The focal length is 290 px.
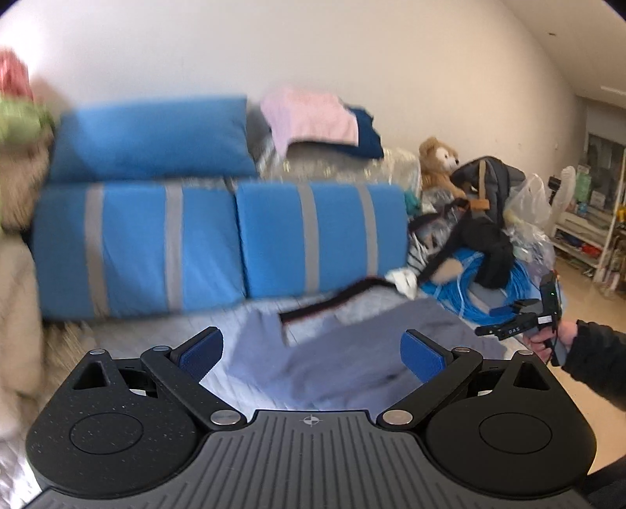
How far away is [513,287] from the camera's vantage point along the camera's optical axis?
31.10 inches

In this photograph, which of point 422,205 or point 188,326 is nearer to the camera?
point 188,326

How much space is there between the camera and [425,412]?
6.0 centimetres

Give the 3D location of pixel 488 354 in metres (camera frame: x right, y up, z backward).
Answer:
(0.476, -0.242, -0.648)

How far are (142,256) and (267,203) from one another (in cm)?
37.1

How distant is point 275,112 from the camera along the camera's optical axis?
0.87 metres

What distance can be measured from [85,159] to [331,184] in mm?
758

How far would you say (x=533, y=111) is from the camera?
1632 millimetres

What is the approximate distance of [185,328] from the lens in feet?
2.23

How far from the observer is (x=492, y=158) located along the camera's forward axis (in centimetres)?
121.3

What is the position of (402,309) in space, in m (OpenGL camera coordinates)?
(0.276, -0.135, -0.835)

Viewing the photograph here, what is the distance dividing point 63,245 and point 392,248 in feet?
3.26

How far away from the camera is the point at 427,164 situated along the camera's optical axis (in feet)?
3.99

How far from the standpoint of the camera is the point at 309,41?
89.4cm

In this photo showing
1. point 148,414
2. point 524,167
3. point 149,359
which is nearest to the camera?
point 148,414

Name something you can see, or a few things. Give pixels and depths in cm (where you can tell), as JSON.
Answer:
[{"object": "black strap", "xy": [336, 299], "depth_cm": 86.1}, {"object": "grey-lavender garment", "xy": [352, 352], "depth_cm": 63.6}, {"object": "blue striped cushions", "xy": [313, 239], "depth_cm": 85.2}, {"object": "quilted bed cover", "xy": [219, 325]}]

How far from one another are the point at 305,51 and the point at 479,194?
3.367 feet

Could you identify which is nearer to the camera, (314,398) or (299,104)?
(314,398)
